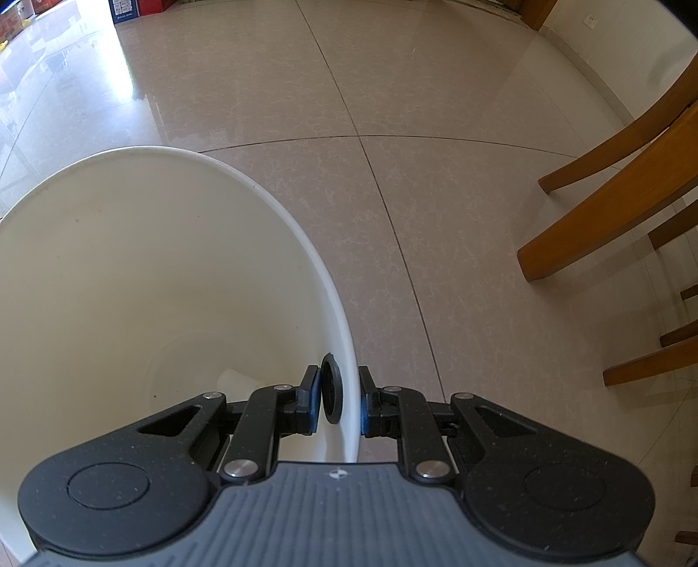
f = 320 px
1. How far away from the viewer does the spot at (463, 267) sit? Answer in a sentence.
It's 18.0 in away.
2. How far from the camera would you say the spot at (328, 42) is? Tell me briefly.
Looks like 23.8 in.
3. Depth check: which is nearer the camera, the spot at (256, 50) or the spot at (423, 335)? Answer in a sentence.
It looks like the spot at (423, 335) is nearer.
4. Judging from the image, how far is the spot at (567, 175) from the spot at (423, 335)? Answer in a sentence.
I'd say 17.6 in.
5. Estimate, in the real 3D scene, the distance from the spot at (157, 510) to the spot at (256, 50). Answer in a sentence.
I get 31.8 in.
